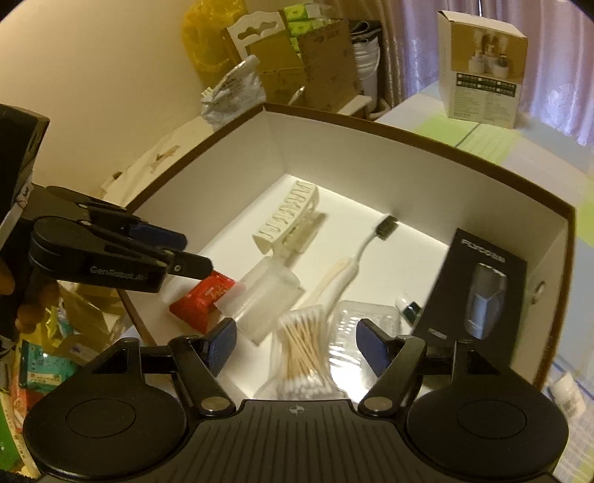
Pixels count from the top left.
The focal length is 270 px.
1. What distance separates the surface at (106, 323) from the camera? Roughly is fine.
It's about 0.67 m away.
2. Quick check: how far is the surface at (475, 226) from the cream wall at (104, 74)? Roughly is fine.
Roughly 1.43 m.
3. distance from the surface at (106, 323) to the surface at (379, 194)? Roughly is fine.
I'd say 0.80 m.
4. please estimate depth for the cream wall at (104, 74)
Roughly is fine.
Around 0.83 m.
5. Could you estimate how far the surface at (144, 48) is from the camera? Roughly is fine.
Estimated at 0.88 m.
